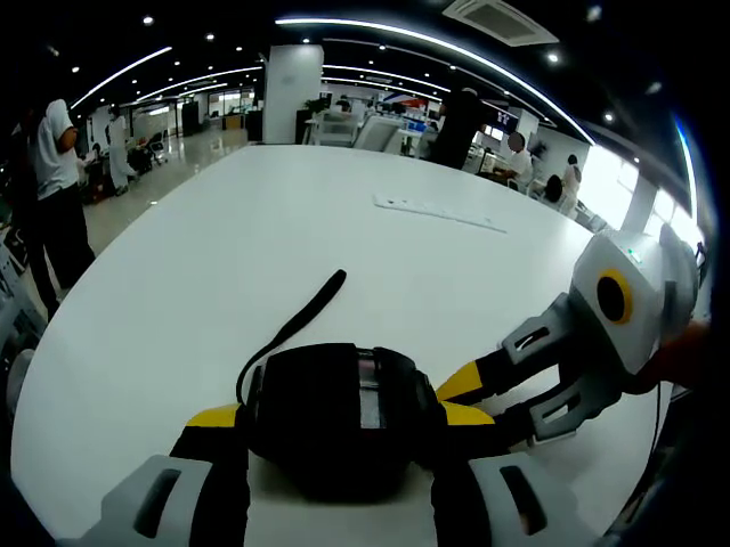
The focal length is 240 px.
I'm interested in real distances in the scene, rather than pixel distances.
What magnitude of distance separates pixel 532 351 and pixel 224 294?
0.26 m

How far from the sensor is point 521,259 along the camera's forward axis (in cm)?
36.1

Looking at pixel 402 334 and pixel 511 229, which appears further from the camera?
pixel 511 229

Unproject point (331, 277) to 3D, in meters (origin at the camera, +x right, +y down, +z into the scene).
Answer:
(-0.022, -0.011, 0.247)

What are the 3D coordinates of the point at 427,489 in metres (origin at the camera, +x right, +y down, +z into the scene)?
(0.047, 0.129, 0.109)

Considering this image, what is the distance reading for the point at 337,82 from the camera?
13.841 ft

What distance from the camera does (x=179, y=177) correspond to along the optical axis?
8.415 feet

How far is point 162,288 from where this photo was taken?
7.80 inches

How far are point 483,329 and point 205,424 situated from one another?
243mm

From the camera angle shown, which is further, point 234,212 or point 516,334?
point 234,212

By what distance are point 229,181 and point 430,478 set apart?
573 mm

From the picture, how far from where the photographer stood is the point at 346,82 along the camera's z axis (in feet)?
13.90

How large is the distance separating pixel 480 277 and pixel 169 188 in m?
3.46

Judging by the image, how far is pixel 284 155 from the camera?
64.0 centimetres

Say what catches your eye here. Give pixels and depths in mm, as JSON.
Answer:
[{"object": "tape measure", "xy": [343, 398], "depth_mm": 73}]

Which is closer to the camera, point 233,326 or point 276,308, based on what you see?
point 233,326

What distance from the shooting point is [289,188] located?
0.42 m

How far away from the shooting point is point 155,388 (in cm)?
12.7
